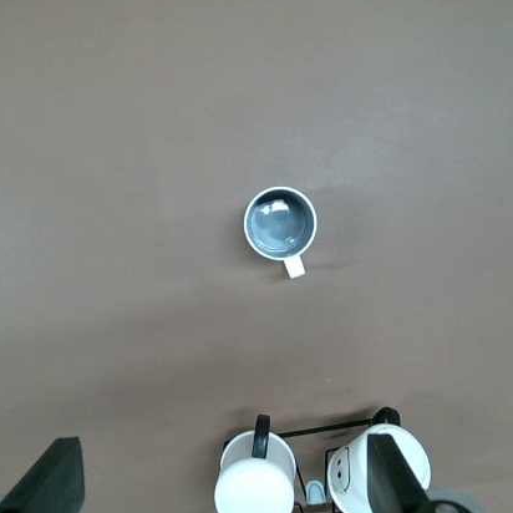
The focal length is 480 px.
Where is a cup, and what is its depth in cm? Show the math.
Location: (280, 222)
Edges: (252, 202), (309, 245)
Apparent span = √((309 − 252)² + (245 − 202)²) = 71 px
Real span ≈ 9.2 cm
Depth = focal length × real span / apparent span = 480 × 9.2 / 71 = 62.2 cm
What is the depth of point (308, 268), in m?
0.64
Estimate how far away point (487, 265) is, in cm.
63.0
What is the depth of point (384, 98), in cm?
61.0
